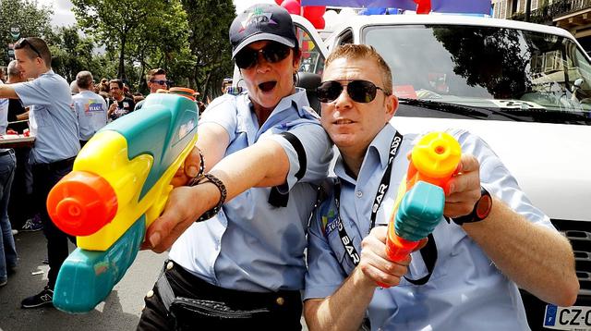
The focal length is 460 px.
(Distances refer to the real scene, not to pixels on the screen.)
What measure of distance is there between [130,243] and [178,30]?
31554 mm

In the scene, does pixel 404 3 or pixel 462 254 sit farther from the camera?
pixel 404 3

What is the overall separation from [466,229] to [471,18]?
303cm

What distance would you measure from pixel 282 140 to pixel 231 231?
0.42 m

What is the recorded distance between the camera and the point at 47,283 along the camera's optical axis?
441cm

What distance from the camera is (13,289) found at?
450 centimetres

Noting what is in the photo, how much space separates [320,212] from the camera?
188cm

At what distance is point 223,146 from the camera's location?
177 centimetres

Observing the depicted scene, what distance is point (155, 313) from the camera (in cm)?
188

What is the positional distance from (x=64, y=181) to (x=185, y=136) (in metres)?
0.42

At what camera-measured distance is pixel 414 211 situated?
98cm

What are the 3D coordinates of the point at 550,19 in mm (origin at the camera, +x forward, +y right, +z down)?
(23938, 13383, -7623)

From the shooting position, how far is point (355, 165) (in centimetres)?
189

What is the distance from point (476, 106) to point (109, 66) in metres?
61.4

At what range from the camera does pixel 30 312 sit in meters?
4.08

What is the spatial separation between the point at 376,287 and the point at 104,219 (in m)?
0.97

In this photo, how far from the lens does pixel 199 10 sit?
3734 cm

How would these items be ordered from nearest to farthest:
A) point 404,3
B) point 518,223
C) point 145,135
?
point 145,135 → point 518,223 → point 404,3

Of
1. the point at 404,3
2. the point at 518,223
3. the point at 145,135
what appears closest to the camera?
the point at 145,135

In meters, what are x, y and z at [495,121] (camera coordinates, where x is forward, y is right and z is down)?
(2.87, 1.26, -0.28)

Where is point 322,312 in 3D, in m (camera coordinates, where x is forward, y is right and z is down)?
(1.65, 0.10, 0.53)
